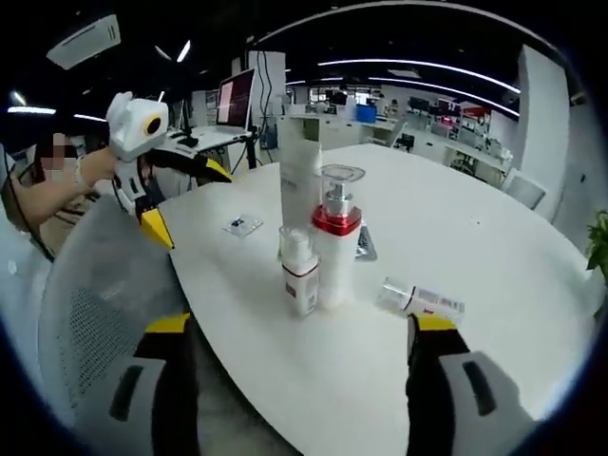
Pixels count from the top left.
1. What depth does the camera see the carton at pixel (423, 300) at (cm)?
About 19.9 cm
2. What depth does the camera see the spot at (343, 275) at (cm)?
About 19.5 cm
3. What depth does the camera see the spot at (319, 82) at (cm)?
About 472.4 cm
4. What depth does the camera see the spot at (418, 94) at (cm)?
About 392.4 cm
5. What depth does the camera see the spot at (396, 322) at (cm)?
About 20.8 cm
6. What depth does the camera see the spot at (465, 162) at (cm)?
About 310.2 cm
